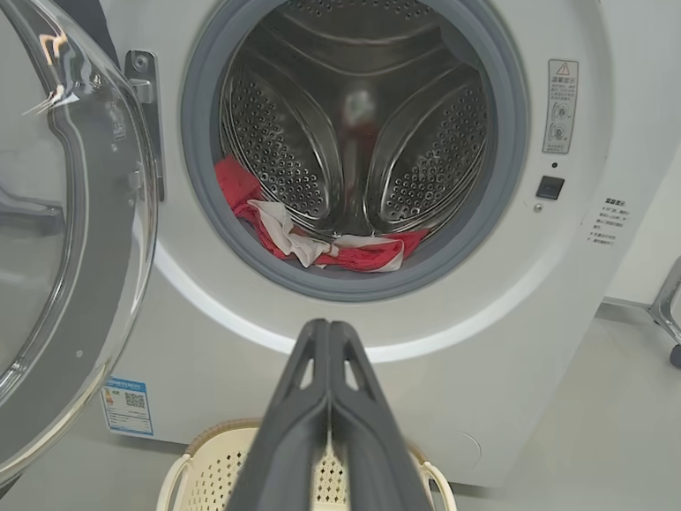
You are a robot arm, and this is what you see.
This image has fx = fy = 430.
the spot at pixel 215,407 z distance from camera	50 centimetres
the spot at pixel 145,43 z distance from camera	33 centimetres
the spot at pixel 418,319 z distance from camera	43 centimetres
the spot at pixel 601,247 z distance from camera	37 centimetres
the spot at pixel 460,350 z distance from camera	43 centimetres
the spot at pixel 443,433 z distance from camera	50 centimetres
